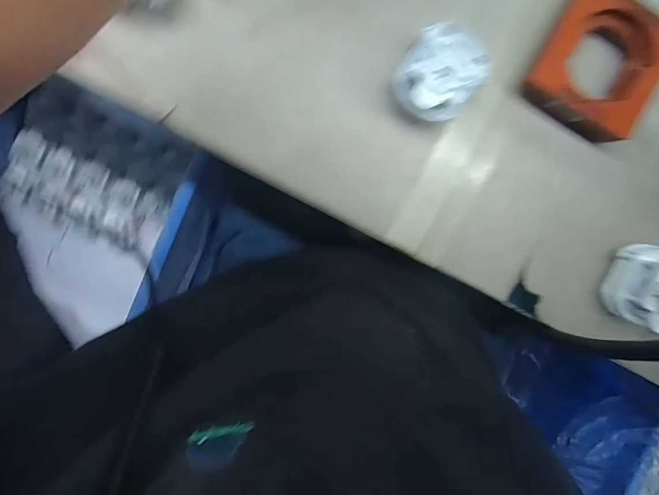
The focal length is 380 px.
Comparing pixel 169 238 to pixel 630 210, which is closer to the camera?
pixel 630 210

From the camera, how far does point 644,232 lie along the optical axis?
0.37 meters

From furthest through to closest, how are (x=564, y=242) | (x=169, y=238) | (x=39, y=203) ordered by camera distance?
1. (x=39, y=203)
2. (x=169, y=238)
3. (x=564, y=242)

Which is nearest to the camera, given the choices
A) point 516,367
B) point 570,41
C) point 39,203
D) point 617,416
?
point 570,41

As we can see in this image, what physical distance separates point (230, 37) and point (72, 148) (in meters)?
0.55

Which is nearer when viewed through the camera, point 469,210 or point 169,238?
point 469,210

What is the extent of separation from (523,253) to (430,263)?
0.09 metres

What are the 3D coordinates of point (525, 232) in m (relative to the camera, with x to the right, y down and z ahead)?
(0.181, -0.014, 0.343)

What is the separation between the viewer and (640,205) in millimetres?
363

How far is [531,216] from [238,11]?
1.006ft

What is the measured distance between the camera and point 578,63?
0.960 ft

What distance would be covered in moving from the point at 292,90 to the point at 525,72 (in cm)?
19.6

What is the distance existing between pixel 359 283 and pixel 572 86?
0.24 meters

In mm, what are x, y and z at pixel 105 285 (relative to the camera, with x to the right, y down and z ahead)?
(-413, 69, 731)

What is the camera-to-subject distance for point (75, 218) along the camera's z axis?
71.9 cm

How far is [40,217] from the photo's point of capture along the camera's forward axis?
70.8 cm

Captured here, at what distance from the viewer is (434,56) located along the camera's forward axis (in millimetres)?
269

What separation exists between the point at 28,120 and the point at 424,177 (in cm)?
72.0

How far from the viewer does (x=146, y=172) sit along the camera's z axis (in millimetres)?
725

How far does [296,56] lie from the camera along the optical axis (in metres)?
0.31

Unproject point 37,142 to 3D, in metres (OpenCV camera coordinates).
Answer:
(-0.507, -0.185, 0.684)

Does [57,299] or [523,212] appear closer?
[523,212]

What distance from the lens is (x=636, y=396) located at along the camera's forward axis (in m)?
0.57
